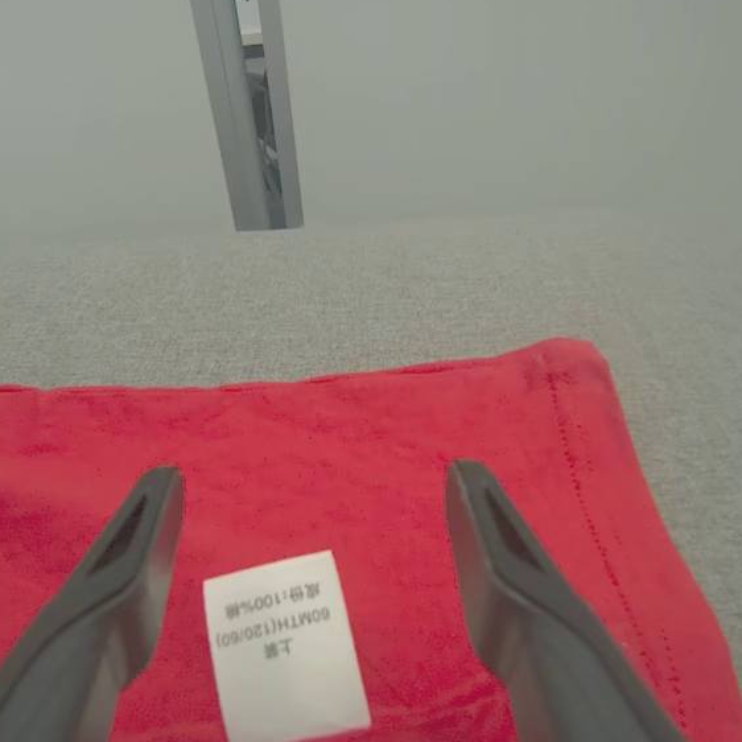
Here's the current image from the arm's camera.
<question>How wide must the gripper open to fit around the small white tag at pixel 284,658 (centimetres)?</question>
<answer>2.4 centimetres</answer>
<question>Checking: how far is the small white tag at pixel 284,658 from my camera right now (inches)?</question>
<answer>4.4 inches</answer>
